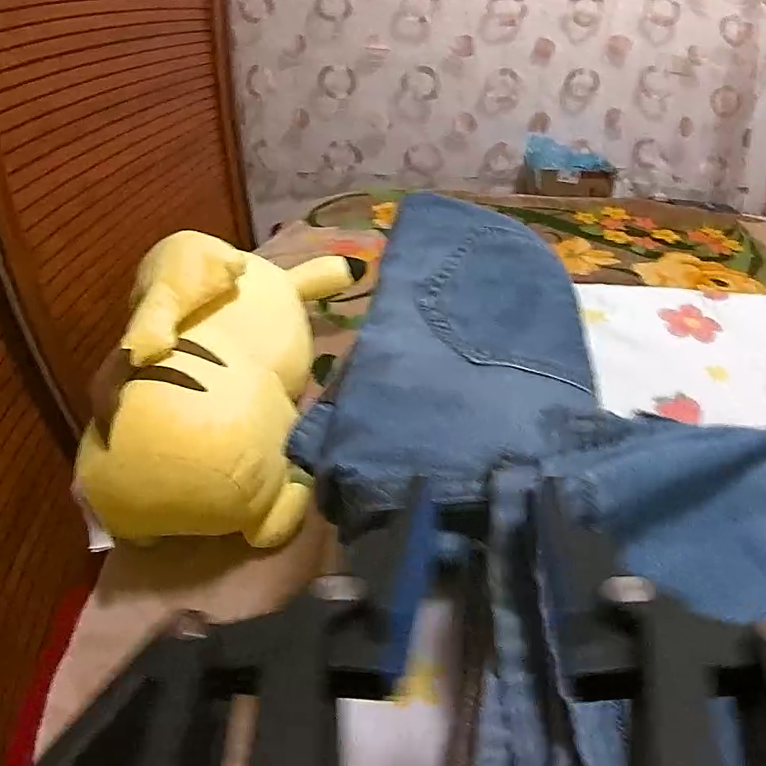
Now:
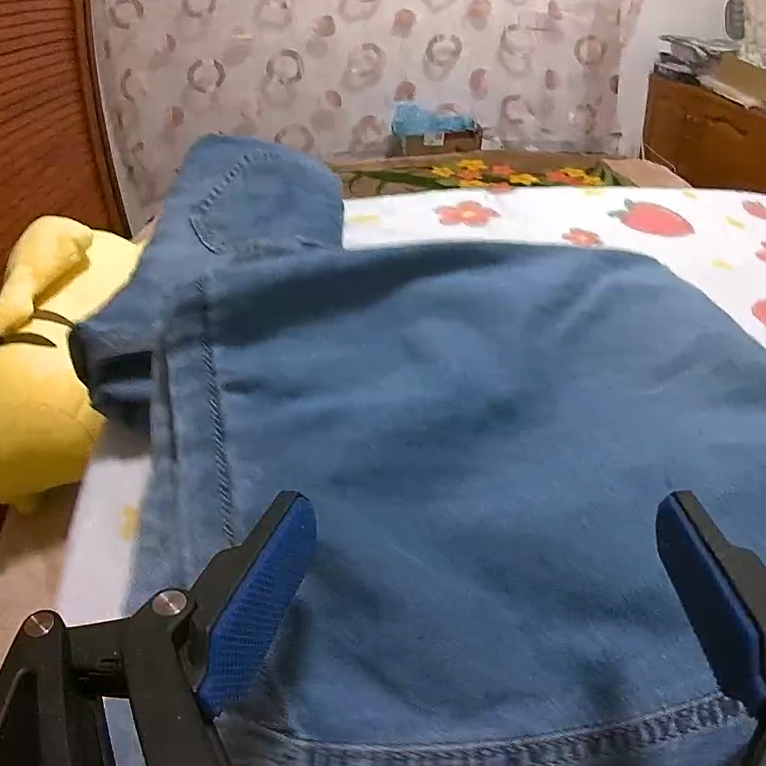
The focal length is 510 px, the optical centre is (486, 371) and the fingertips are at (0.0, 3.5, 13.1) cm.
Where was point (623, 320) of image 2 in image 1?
out of view
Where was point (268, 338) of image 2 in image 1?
[634, 540]
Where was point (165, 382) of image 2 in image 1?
[523, 589]
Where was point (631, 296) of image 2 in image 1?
out of view
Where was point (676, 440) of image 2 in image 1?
out of view
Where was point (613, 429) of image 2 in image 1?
out of view
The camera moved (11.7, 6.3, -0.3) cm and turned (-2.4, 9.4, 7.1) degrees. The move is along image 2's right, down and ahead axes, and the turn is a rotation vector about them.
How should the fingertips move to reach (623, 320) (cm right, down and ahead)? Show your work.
Match in image 1: out of view, so can't triangulate
Depth: about 24.7 cm
Right of the camera: about 6.8 cm
Down from the camera: about -2.5 cm
Offset = (right, down, depth) - fingertips = (6.8, -2.5, 24.7) - (0.0, 3.5, 13.1) = (6.8, -6.0, 11.6) cm
Between the fingers? no
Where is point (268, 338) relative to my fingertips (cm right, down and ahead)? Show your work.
Match in image 1: (634, 540)
Lens distortion: too large to triangulate
Depth: about 18.7 cm
Right of the camera: about -8.6 cm
Down from the camera: about -1.3 cm
Offset = (right, down, depth) - fingertips = (-8.6, -1.3, 18.7) - (0.0, 3.5, 13.1) = (-8.6, -4.8, 5.6) cm
Between the fingers? no
